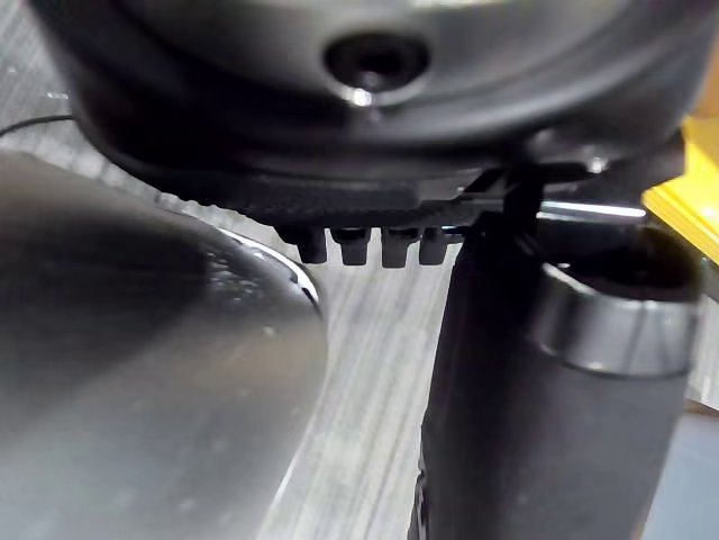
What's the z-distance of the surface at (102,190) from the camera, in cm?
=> 16.7
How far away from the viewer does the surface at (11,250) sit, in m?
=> 0.121
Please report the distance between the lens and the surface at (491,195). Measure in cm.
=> 5.9
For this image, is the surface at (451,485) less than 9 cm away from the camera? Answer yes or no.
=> yes
